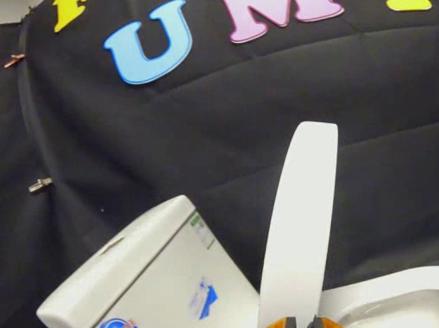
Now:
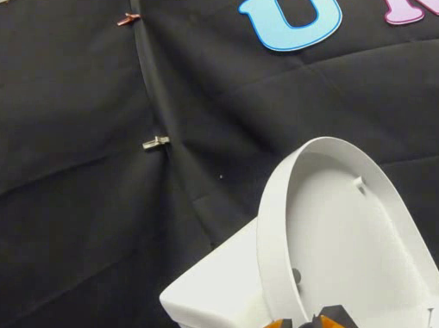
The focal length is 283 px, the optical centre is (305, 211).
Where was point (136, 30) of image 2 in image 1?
[20, 71]
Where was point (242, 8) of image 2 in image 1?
[107, 43]
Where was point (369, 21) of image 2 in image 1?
[216, 44]
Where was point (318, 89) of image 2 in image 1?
[170, 116]
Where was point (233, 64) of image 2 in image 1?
[99, 100]
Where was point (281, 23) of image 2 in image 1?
[138, 56]
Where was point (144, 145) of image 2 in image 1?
[30, 189]
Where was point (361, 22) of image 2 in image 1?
[209, 46]
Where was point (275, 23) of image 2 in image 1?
[133, 56]
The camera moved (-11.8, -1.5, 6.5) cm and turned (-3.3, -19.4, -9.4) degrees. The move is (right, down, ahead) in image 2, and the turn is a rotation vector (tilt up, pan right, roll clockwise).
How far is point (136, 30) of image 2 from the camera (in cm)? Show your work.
Match in image 1: (20, 71)
Lens distortion: too large to triangulate
Estimated depth ≈ 86.7 cm
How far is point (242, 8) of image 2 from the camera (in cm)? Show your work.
Match in image 1: (107, 43)
Lens distortion: too large to triangulate
Estimated depth ≈ 69.8 cm
